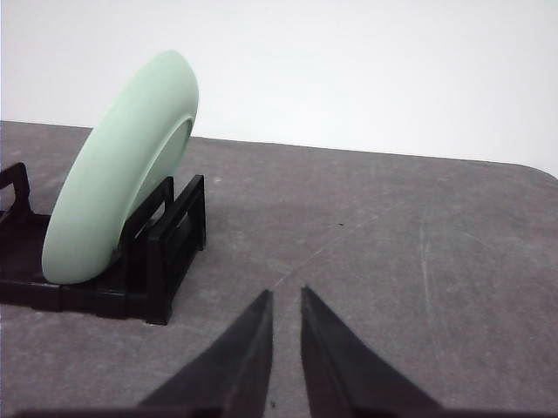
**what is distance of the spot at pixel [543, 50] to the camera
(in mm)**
635

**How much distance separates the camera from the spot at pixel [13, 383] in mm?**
248

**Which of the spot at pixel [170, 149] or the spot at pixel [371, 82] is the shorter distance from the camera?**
spot at pixel [170, 149]

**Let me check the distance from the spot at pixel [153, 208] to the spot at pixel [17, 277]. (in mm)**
139

